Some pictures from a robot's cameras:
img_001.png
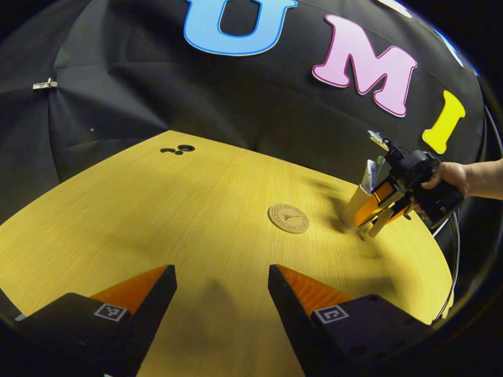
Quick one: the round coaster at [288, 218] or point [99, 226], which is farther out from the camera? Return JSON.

{"result": "round coaster at [288, 218]"}

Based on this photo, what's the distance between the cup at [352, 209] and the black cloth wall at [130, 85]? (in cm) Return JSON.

{"result_cm": 74.4}

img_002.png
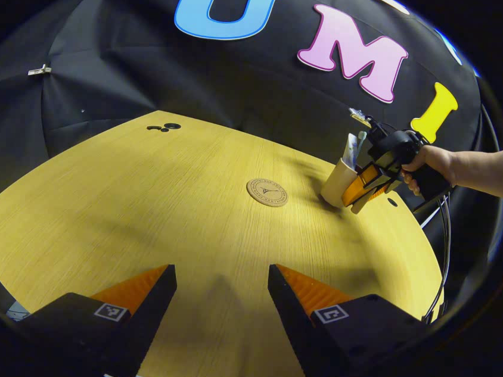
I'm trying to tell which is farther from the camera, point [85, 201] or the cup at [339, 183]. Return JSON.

{"result": "cup at [339, 183]"}

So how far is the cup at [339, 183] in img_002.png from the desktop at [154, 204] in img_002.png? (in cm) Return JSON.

{"result_cm": 36.5}

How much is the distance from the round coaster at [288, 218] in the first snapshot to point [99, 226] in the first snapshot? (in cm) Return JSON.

{"result_cm": 33.4}

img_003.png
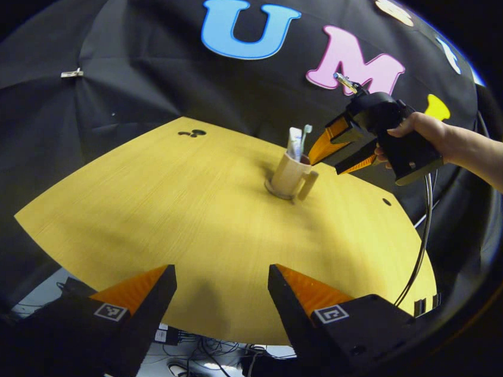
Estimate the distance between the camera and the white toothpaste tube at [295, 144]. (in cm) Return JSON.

{"result_cm": 41.2}

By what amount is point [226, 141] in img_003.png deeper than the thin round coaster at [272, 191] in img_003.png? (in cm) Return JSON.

{"result_cm": 16.2}

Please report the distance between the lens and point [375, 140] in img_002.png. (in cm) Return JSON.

{"result_cm": 29.4}

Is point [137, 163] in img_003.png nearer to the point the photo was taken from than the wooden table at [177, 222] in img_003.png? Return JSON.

{"result": false}

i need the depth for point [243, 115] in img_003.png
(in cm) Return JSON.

{"result_cm": 67.7}

